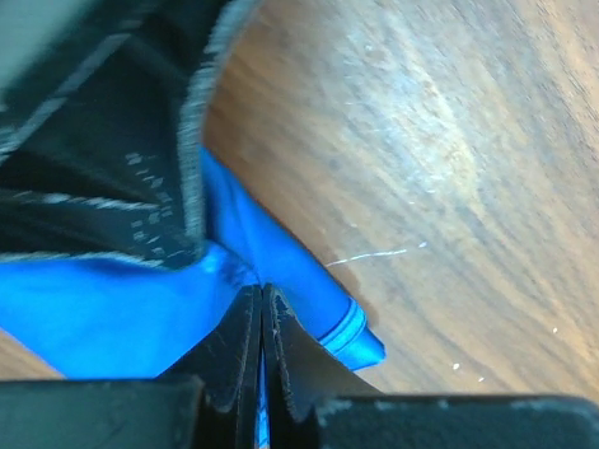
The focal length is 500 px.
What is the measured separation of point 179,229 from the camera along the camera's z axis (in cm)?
13.4

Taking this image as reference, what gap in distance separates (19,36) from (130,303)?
121 millimetres

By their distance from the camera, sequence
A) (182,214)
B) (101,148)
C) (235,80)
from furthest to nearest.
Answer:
1. (235,80)
2. (182,214)
3. (101,148)

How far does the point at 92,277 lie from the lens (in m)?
0.158

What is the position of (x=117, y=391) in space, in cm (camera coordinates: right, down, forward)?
(-1.2, 1.1, 3.3)

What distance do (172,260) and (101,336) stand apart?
4.3cm

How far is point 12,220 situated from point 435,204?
12.5 cm

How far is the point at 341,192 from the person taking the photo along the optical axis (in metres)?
0.165

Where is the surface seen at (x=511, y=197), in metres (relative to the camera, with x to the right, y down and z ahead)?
(0.070, -0.009, 0.169)

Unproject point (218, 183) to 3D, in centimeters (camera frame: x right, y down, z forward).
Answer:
(-2.5, -1.2, 15.2)

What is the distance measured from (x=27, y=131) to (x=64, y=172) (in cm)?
3.1

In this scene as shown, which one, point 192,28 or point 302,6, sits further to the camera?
point 302,6

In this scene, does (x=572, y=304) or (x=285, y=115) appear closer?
(x=285, y=115)

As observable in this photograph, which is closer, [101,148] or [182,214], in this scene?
[101,148]

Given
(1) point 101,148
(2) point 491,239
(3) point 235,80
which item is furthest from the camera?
(2) point 491,239

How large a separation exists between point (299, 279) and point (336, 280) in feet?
0.070

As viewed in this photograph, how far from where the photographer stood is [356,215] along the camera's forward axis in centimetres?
16.8

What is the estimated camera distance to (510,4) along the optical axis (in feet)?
0.488

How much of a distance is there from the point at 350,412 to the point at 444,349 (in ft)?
0.546

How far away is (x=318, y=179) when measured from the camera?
16.3 cm

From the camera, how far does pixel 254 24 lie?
0.146 metres

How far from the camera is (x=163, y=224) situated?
0.425 feet

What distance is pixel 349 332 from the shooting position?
0.164 meters
